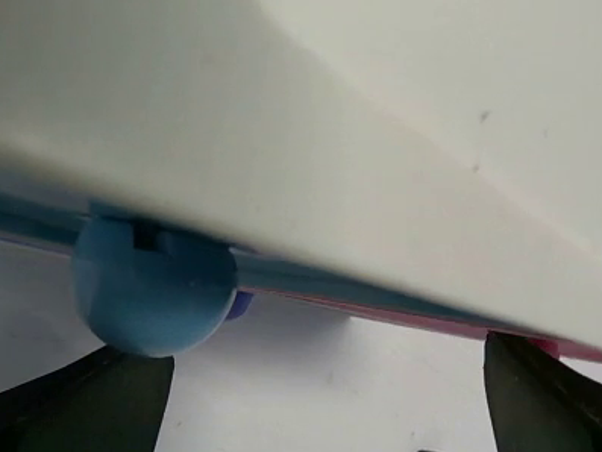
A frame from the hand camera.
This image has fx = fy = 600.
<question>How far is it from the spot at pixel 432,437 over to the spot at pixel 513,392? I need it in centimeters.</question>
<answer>The distance is about 26 centimeters.</answer>
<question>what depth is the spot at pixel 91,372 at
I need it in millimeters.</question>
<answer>Maybe 110 millimeters.</answer>
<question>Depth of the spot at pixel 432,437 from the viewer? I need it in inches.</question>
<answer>14 inches or so.</answer>
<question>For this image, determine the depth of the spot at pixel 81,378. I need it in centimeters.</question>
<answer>Maybe 11 centimeters.</answer>
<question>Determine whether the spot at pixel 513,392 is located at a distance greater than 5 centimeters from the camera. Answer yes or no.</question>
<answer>yes</answer>
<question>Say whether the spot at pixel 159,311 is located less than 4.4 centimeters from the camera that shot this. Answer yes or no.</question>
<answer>no</answer>
